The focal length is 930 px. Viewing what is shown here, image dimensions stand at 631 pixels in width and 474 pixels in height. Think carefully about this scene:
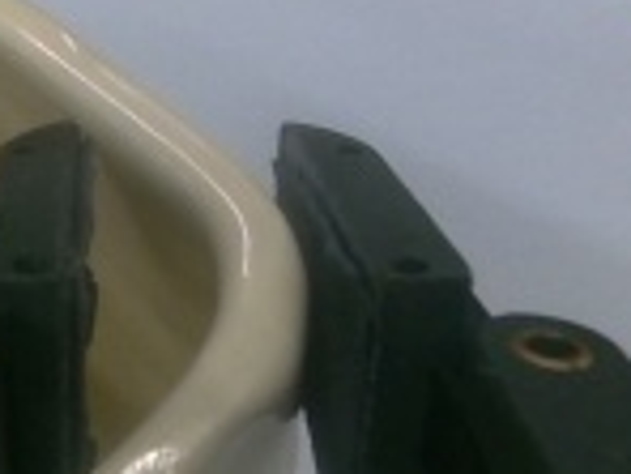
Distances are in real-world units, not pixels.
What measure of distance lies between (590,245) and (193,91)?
93 mm

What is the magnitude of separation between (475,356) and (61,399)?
0.032 meters

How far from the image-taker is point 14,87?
0.090 metres

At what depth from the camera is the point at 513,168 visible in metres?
0.220

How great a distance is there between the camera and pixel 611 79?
0.234 meters

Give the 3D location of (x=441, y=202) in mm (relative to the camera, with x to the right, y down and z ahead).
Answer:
(26, -8, 214)

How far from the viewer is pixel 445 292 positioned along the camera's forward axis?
0.249 feet

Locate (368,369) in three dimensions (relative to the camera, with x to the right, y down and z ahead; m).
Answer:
(0.004, 0.010, 0.077)

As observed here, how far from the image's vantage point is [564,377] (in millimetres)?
72

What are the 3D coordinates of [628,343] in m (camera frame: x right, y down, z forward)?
(0.058, 0.020, 0.200)

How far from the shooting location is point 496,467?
0.068 metres

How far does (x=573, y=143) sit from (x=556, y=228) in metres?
0.024

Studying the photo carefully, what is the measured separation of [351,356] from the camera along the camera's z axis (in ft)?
0.259

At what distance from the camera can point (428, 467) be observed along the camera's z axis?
0.079m

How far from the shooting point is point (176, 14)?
0.238m
